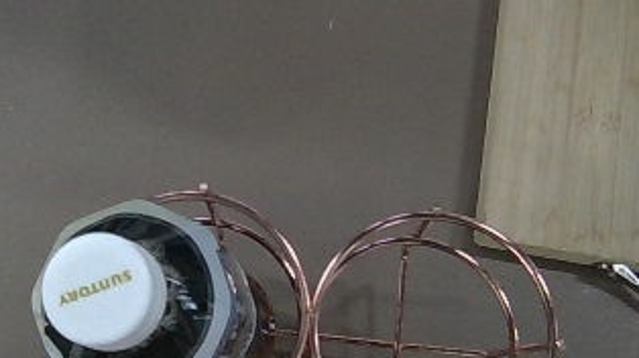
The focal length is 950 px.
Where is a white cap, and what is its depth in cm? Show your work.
Position in the image: (100, 283)
Opposite edges: (41, 291), (165, 291)
Apparent size = 165 - 41 = 124 px
True size ~ 3.9 cm
Distance from the camera = focal length * true size / apparent size = 950 * 3.9 / 124 = 29.9 cm
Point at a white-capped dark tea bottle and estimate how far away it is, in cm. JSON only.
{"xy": [151, 314], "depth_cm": 28.8}
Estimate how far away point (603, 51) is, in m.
0.505
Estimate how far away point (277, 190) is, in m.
0.497
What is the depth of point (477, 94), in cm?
50.8
